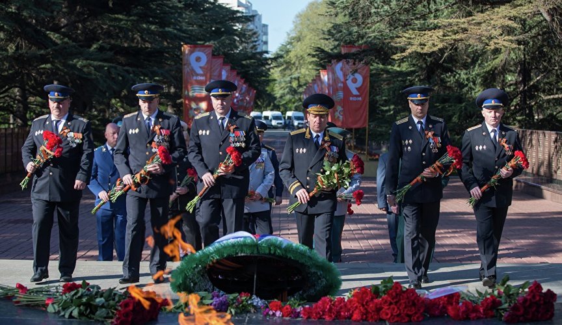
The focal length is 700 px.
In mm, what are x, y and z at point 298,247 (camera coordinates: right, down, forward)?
(122, 581, 4785)

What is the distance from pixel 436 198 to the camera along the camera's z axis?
23.0 feet

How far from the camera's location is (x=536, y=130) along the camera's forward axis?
2106cm

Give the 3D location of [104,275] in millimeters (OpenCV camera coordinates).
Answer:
(-1865, 1192, 7434)

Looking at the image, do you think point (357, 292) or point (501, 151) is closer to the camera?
point (357, 292)

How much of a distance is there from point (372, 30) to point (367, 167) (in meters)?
6.12

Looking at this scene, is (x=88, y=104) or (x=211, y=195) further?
(x=88, y=104)

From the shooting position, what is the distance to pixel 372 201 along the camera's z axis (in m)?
17.2

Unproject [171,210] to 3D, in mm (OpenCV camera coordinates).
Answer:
(-1347, 595, 8648)

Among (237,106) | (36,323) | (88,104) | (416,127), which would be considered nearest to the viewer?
(36,323)

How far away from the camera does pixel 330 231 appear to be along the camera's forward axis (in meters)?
7.00

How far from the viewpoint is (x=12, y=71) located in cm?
1842

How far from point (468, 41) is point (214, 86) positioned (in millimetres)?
10034

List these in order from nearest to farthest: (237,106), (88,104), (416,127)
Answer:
(416,127), (88,104), (237,106)

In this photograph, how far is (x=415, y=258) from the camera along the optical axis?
692cm

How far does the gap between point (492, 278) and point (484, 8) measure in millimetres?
12003

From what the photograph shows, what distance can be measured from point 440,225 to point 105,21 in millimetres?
12973

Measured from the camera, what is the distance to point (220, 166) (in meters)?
7.04

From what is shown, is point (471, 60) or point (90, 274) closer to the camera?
point (90, 274)

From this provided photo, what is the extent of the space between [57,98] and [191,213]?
225 cm

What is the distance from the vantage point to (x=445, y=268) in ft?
26.6

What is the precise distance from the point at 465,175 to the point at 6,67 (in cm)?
1360

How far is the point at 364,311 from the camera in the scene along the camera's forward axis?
4.88 m
